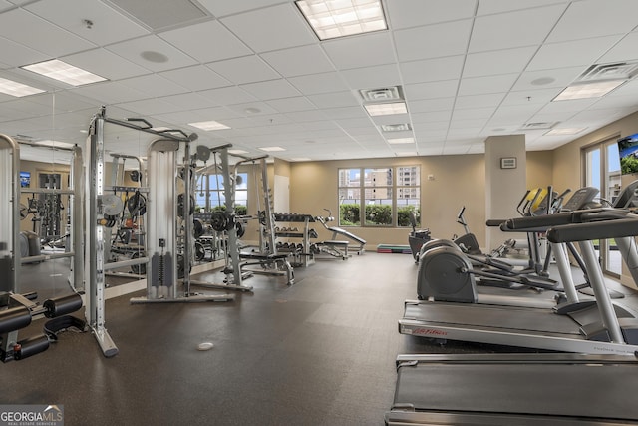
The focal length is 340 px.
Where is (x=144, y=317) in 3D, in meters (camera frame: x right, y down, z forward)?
(-1.88, 1.12, 3.69)

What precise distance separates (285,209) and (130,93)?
6.83 meters

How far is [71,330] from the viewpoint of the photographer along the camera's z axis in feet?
10.5

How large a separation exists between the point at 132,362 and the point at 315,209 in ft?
28.8

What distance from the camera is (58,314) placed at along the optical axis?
1.96 metres

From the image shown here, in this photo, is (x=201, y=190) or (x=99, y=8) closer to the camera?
(x=99, y=8)

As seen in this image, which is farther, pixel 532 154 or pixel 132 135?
pixel 532 154

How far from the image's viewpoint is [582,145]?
7.20m

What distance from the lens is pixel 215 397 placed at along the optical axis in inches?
83.2

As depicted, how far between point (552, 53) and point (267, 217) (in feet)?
14.3

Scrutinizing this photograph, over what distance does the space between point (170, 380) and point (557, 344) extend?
106 inches

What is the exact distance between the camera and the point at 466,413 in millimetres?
1561

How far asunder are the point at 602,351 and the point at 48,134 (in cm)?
551

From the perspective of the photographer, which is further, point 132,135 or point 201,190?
point 201,190

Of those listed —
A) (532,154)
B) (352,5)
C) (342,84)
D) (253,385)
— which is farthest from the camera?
(532,154)

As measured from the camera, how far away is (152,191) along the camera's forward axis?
4203 mm

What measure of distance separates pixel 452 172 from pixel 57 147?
9.11m

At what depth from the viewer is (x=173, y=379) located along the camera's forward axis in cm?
234

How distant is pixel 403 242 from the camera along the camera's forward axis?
33.7ft

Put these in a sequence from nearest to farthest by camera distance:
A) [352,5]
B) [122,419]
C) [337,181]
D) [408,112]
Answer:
[122,419] < [352,5] < [408,112] < [337,181]

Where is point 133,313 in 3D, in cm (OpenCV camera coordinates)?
(-207, 112, 383)

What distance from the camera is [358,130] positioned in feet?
22.6

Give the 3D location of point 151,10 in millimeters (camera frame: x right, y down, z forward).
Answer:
(-1295, -1560, 2656)
